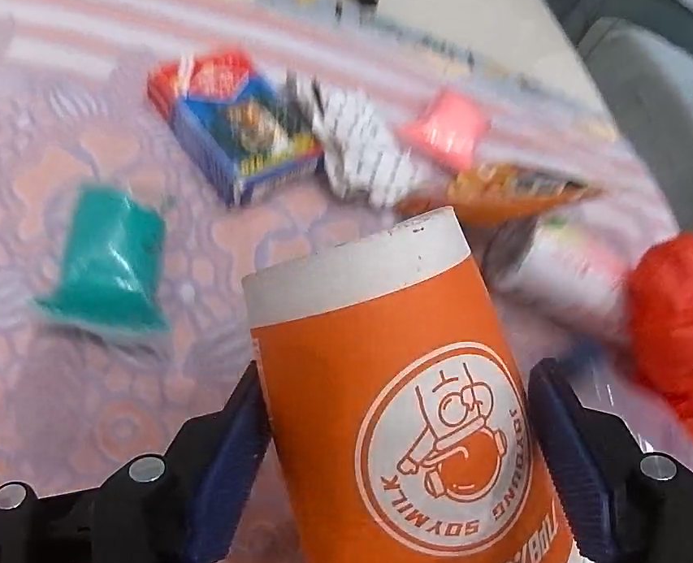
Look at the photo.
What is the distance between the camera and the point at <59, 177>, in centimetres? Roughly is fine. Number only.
20
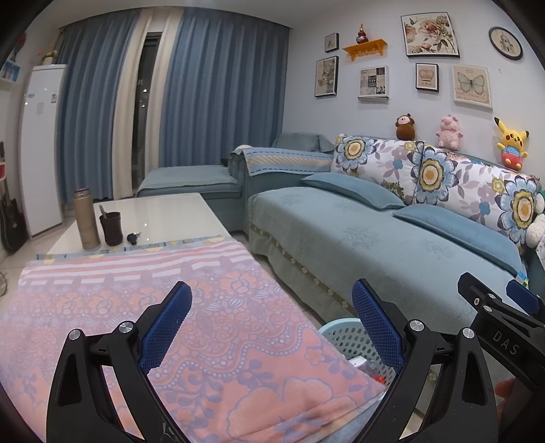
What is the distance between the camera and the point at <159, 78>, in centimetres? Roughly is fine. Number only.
164
